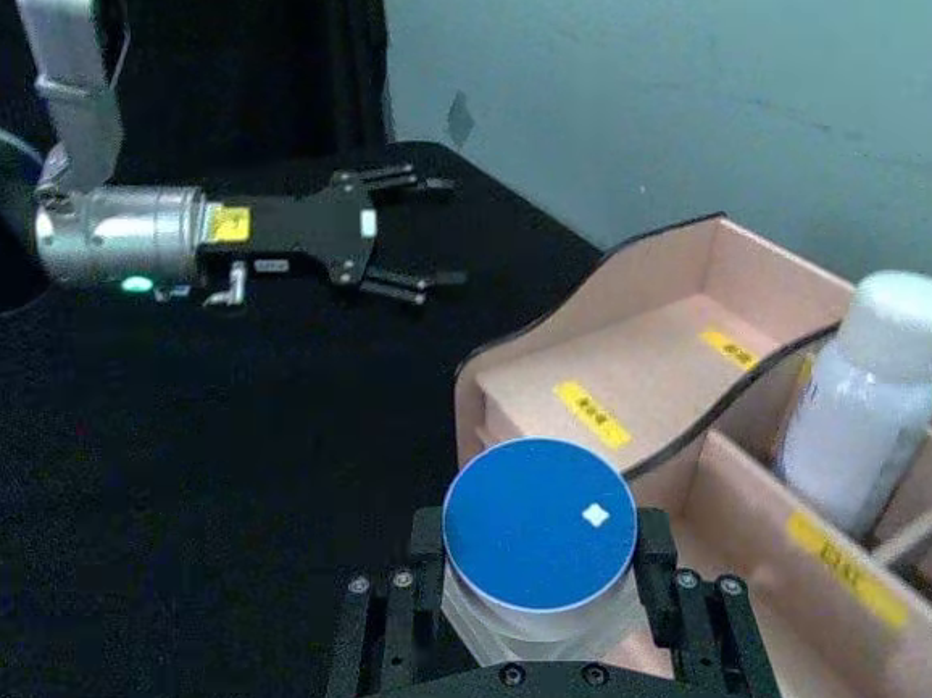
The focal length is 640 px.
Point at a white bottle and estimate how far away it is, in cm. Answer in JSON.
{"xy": [871, 381], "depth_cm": 22.3}
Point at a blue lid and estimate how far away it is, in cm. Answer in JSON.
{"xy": [537, 529], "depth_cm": 15.2}
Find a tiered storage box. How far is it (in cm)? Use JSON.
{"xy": [645, 363], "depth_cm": 35.6}
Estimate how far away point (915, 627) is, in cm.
21.7
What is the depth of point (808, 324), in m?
0.351
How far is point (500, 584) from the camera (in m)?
0.145
